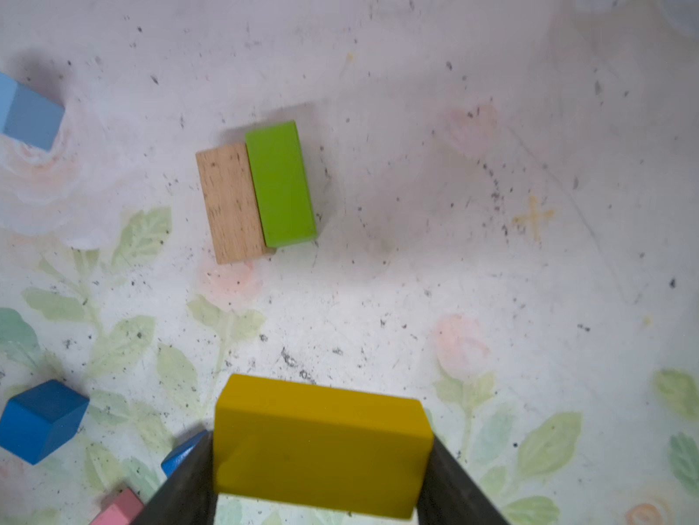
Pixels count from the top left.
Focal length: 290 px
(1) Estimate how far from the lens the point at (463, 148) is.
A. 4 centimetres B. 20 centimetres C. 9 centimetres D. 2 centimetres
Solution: B.
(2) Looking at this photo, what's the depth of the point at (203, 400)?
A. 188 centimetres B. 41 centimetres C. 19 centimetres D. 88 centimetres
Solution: C.
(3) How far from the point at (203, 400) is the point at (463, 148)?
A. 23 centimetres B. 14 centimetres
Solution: A.
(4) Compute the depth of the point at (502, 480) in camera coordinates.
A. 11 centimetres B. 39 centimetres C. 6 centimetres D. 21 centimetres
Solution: D.
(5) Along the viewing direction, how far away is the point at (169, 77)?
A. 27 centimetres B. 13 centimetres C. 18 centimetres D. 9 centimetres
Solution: C.
